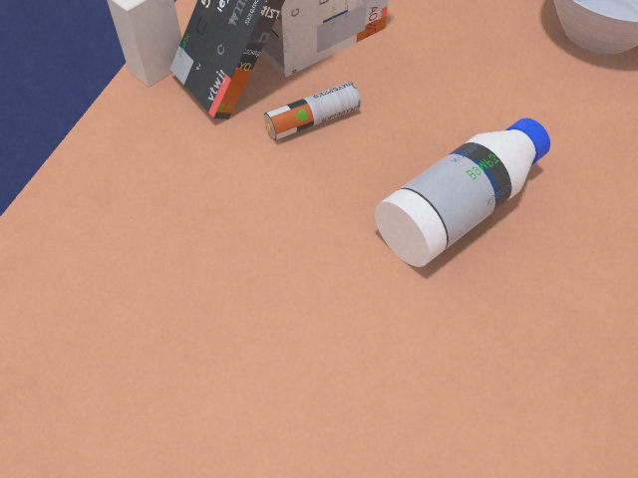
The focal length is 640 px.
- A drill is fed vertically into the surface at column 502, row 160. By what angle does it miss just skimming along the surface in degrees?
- 65°
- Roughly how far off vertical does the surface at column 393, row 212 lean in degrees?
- 0°
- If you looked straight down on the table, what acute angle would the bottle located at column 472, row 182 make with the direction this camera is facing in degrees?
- 49°
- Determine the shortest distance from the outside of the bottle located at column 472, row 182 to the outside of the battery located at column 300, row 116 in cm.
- 8.6 cm
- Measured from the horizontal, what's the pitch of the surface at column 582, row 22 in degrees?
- 65°
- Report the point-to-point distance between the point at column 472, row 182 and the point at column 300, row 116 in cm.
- 13.8 cm
